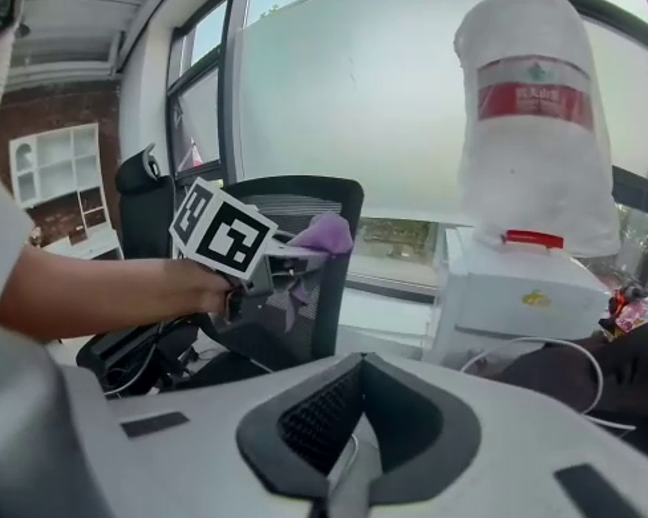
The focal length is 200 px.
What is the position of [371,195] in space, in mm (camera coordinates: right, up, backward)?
(218, 302, -907)

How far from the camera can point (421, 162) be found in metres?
0.730

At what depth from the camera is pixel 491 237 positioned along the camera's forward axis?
0.997 ft

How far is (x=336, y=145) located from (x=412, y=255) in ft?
2.474

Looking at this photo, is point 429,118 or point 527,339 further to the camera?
point 429,118

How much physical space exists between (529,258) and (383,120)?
79.8 cm

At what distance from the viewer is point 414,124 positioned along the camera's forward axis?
2.223ft

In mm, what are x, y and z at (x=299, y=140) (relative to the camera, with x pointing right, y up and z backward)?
(-147, 624, -981)

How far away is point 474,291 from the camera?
25.0 cm

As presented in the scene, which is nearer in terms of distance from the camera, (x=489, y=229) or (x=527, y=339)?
(x=527, y=339)

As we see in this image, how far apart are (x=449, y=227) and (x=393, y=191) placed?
1.196ft

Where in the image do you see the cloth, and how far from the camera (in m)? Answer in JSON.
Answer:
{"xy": [323, 234], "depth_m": 0.290}

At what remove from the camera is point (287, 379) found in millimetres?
85

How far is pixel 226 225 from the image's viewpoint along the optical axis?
0.176 meters

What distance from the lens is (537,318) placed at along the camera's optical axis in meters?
0.201

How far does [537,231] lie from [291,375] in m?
0.392

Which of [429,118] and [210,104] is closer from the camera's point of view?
[429,118]

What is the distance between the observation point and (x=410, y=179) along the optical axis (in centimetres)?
78.1
